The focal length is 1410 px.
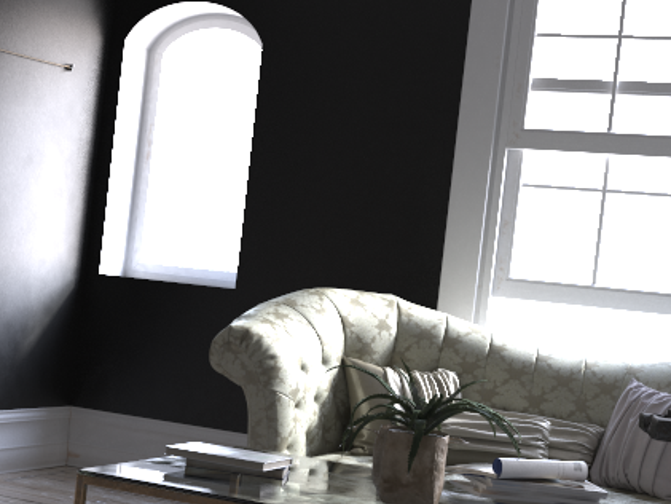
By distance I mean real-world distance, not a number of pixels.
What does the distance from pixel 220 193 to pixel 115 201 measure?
594 mm

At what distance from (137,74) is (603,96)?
2.64m

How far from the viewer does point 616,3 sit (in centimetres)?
689

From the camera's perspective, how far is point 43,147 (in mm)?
7280

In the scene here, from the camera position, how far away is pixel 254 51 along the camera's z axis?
7.94 meters

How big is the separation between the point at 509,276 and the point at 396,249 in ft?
1.97

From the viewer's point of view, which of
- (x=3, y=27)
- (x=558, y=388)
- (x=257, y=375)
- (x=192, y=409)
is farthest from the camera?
(x=192, y=409)

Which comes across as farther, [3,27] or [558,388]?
[3,27]

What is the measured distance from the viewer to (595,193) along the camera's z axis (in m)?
6.92

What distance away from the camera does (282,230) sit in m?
7.45

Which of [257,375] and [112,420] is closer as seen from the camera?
[257,375]

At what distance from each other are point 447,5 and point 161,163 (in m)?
1.90

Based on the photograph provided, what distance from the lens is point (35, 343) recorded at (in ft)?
24.2

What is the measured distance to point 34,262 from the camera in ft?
23.9

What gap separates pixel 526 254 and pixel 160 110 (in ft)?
7.75

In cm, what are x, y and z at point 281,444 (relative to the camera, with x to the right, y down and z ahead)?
(-22, 77, 563)

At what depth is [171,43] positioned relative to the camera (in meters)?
8.06

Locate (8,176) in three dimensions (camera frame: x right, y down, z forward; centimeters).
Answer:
(-164, -38, 698)

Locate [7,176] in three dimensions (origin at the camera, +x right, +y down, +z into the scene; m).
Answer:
(-1.64, -0.38, 6.97)

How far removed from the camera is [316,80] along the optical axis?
24.4 ft

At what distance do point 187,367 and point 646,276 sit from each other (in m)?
2.41

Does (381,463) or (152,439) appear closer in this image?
(381,463)

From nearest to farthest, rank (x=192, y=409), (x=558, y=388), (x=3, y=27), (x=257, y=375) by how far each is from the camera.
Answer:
1. (x=257, y=375)
2. (x=558, y=388)
3. (x=3, y=27)
4. (x=192, y=409)
